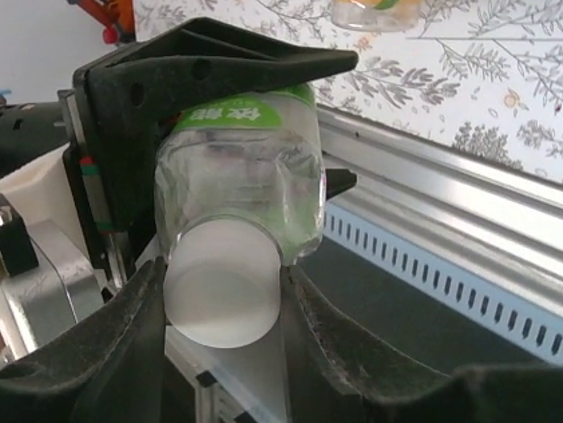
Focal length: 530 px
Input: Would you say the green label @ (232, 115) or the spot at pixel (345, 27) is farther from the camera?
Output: spot at pixel (345, 27)
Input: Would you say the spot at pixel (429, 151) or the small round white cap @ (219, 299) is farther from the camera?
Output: spot at pixel (429, 151)
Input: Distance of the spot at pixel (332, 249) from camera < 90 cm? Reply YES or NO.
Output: YES
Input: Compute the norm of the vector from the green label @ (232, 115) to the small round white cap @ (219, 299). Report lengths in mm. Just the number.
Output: 75
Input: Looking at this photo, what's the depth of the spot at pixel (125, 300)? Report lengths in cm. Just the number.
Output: 10.7
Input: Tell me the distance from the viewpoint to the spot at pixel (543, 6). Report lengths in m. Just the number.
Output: 0.332
